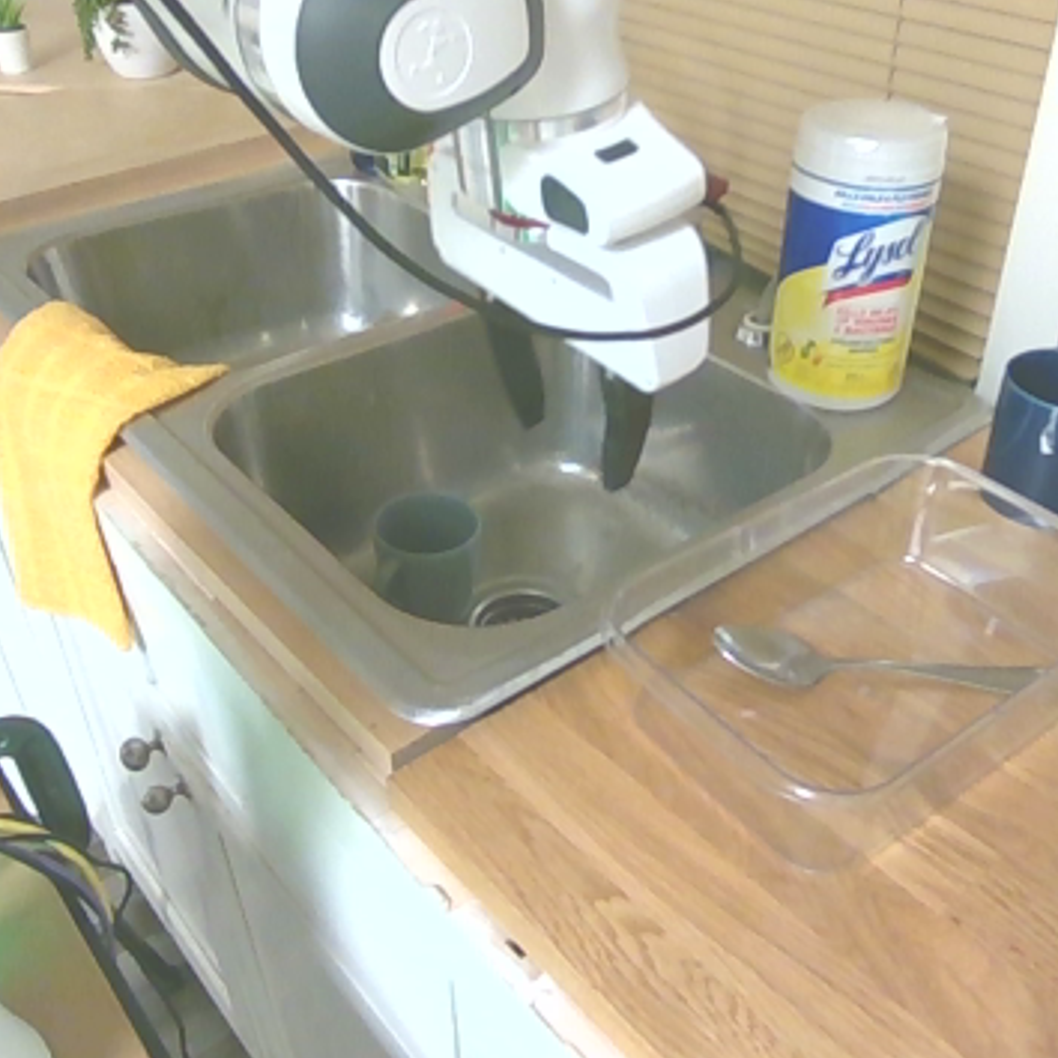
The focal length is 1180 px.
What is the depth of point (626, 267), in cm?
53.0
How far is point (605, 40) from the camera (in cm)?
52.5
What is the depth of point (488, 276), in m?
0.652
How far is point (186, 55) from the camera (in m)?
0.525
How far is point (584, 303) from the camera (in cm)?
58.3
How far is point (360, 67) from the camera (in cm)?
44.3
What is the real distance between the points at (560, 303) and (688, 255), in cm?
8.3
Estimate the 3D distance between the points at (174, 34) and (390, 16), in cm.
13.6
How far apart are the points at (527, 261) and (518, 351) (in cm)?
8.7
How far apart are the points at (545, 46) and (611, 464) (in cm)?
23.4
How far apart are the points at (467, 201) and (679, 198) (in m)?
0.152
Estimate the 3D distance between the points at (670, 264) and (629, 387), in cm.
8.8
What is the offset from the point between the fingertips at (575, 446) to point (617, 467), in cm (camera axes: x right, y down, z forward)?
2.3, 1.5, -4.6
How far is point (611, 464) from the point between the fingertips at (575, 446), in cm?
5.4
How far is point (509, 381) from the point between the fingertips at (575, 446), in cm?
5.6
